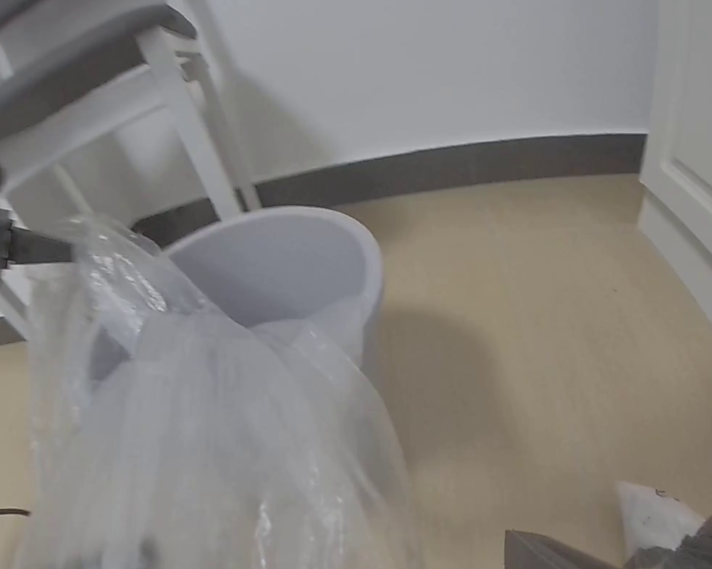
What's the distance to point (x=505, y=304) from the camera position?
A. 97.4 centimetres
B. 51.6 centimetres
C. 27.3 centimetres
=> B. 51.6 centimetres
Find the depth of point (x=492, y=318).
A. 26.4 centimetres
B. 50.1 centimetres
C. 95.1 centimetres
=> B. 50.1 centimetres
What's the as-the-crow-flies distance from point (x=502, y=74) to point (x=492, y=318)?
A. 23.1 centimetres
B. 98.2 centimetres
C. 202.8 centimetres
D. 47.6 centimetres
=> D. 47.6 centimetres
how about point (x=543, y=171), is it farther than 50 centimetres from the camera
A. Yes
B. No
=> A. Yes
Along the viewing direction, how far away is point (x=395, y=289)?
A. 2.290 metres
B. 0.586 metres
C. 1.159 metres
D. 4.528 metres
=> B. 0.586 metres
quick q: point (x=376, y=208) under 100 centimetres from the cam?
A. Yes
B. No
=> A. Yes
